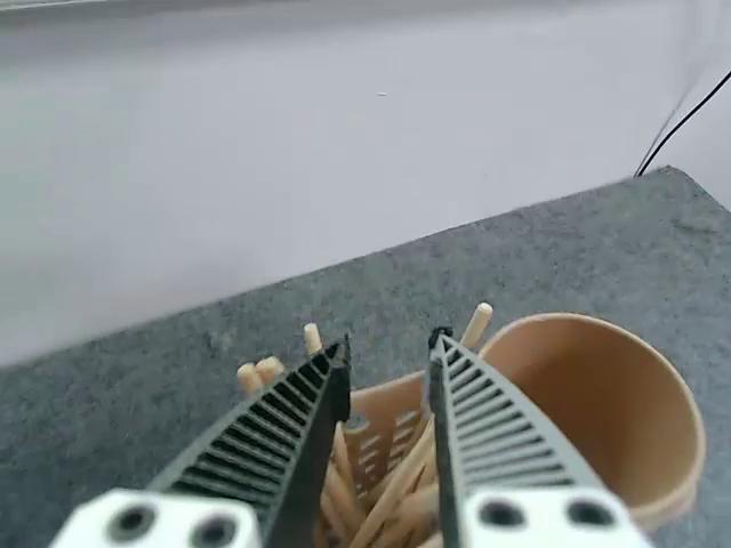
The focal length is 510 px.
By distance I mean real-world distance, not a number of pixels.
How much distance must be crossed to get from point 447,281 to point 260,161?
0.196 meters

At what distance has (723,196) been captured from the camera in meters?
0.700

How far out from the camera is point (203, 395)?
14.50 inches

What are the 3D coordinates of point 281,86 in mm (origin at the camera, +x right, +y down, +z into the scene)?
(-52, -115, 318)

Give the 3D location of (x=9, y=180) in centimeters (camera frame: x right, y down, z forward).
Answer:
(-19.9, -5.1, 28.8)

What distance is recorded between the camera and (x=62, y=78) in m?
0.263

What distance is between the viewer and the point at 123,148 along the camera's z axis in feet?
1.000

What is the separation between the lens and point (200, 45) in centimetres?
28.0

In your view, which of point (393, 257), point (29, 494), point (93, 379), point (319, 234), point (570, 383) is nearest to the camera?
point (570, 383)

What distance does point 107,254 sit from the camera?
0.352m

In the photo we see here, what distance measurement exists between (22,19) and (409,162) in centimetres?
26.6

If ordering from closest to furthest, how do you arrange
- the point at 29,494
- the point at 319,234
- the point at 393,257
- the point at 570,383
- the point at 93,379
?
the point at 570,383 → the point at 29,494 → the point at 93,379 → the point at 319,234 → the point at 393,257

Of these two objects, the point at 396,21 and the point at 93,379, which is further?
the point at 93,379

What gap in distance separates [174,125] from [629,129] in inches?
17.03

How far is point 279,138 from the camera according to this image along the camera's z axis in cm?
34.5

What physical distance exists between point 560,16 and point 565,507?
15.18 inches

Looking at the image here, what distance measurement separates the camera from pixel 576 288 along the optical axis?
0.459m

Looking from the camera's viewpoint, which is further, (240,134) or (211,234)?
(211,234)

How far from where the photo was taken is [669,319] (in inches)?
17.30

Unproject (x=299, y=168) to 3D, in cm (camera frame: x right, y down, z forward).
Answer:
(-4.7, -7.5, 37.1)

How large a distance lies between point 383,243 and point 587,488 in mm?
400

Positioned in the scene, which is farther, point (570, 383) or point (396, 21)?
point (396, 21)

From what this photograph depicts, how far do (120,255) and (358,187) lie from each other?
0.180 metres
